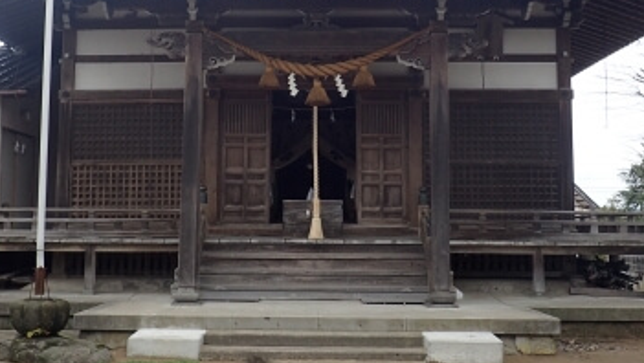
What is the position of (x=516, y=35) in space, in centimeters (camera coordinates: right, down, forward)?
(308, -233, 1176)

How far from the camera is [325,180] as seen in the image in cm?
1657

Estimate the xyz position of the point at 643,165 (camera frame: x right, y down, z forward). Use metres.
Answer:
(8.02, -0.42, 18.93)

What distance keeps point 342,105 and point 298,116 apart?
1803 mm

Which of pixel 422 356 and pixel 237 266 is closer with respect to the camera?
pixel 422 356

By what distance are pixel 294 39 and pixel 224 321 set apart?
4.02 metres

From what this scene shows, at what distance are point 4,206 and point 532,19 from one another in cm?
918

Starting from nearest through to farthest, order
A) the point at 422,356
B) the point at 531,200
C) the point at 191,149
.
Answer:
the point at 422,356, the point at 191,149, the point at 531,200

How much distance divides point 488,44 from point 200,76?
4.09 m

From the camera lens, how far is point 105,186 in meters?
11.5

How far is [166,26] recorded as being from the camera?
11.3m

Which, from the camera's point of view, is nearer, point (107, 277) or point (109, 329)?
point (109, 329)

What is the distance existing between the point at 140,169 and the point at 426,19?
4967 mm

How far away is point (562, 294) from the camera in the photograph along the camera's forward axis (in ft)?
36.5

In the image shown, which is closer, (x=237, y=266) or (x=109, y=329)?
(x=109, y=329)

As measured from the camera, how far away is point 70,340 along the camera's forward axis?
783 cm

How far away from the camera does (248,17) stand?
11.3 meters

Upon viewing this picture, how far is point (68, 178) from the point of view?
11474 mm

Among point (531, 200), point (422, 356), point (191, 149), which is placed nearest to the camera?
point (422, 356)

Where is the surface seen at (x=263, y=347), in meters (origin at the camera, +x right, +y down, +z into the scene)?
(-0.65, 1.81, 8.24)

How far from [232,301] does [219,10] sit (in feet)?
12.9

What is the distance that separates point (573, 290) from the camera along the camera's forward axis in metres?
11.2

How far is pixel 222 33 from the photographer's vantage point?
1019 cm
